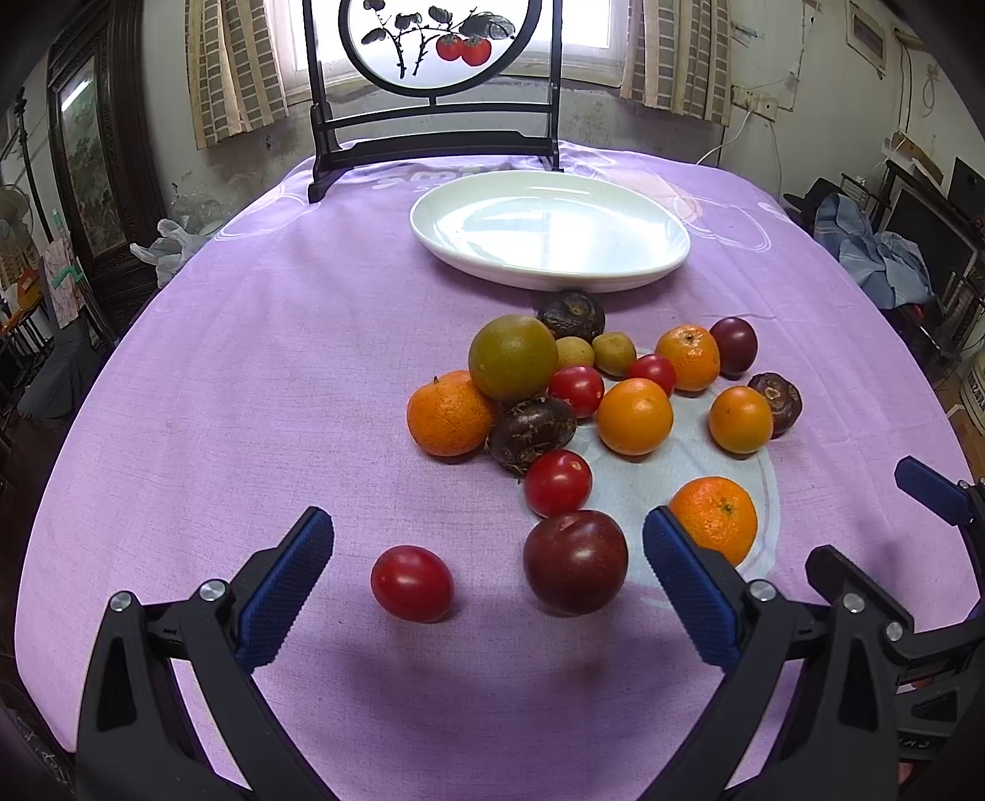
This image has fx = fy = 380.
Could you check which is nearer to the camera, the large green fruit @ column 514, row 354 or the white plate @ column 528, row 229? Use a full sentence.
The large green fruit @ column 514, row 354 and the white plate @ column 528, row 229 differ in depth, and the closer of them is the large green fruit.
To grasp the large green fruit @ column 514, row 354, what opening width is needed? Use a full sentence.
The large green fruit @ column 514, row 354 is roughly 3.8 centimeters across.
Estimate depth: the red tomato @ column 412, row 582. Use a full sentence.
Relative to the camera, the red tomato @ column 412, row 582 sits at a depth of 12.4 centimeters.
